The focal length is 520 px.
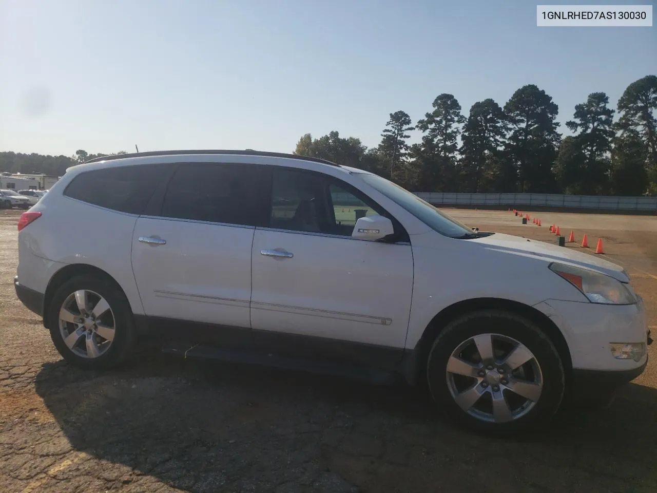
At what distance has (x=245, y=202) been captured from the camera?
4055 mm

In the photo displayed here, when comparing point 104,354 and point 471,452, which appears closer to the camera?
point 471,452

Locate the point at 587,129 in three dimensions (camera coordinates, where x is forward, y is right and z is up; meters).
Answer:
(70.00, 34.87, 15.79)

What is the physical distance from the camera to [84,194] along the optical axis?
453 cm

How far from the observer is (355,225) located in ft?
11.8

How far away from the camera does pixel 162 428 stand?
3.36 metres

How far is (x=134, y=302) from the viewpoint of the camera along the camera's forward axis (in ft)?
13.8

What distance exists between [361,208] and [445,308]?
3.15 feet

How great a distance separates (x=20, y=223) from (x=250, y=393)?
2.60m

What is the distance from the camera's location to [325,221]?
3840 mm

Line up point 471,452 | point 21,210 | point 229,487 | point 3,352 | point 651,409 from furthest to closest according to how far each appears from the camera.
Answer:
point 21,210
point 3,352
point 651,409
point 471,452
point 229,487

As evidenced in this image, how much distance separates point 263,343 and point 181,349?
2.29 feet

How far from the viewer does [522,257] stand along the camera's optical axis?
3.44m

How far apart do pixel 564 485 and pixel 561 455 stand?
14.4 inches

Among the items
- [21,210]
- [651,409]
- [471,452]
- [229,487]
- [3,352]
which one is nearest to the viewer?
[229,487]

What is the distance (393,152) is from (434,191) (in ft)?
29.2

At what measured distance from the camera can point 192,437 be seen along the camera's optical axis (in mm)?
3256

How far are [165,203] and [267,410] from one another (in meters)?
1.85

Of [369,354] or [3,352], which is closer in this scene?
[369,354]

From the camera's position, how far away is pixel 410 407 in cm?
387

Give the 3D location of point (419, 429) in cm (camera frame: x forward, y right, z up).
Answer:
(349, 61, -123)

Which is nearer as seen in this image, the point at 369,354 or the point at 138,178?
the point at 369,354

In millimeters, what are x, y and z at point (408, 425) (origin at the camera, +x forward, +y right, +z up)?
(3547, 548, -1221)
